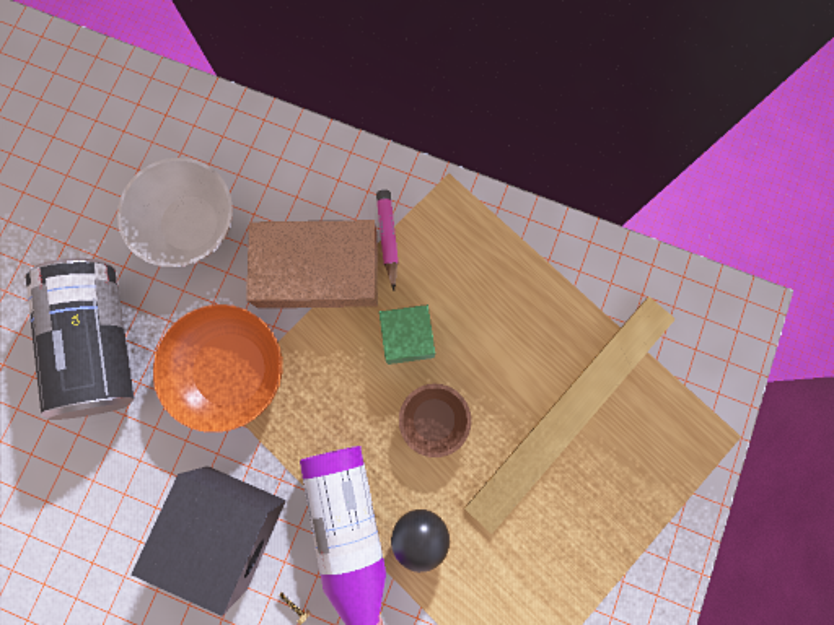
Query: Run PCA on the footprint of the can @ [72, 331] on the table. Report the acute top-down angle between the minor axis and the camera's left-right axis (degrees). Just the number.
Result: 13
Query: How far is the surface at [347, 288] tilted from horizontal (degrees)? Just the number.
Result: 1
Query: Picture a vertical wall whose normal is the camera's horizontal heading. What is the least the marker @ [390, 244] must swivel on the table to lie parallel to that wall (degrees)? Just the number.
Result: 83
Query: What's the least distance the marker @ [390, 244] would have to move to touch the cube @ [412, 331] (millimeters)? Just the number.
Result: 22
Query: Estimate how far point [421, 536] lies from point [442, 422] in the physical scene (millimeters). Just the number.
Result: 97
